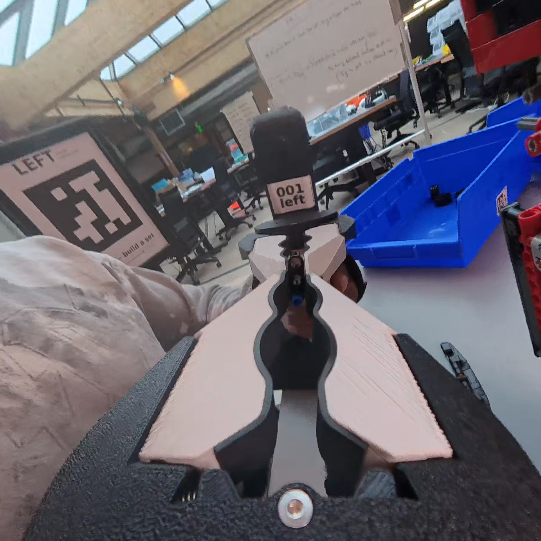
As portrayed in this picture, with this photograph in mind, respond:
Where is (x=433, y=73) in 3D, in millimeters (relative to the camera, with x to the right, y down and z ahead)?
(2474, -2880, 4859)

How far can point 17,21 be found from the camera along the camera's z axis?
5312mm

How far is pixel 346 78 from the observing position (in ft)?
7.335

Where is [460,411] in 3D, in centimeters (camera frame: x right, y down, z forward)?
(4.4, 3.3, 6.5)

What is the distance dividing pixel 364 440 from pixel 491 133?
65.4 centimetres

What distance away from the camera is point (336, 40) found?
2164mm

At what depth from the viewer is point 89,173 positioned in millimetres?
700

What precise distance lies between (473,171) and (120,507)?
70.7 cm

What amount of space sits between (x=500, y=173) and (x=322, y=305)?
1.538ft

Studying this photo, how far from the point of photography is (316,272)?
16.9 cm

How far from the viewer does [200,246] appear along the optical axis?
4666 mm

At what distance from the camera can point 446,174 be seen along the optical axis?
0.624 metres

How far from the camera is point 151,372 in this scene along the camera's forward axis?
8.3cm

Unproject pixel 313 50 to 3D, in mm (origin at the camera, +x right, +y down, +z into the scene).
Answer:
(306, -1393, 2204)

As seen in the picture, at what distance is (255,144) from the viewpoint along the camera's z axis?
26.8 centimetres
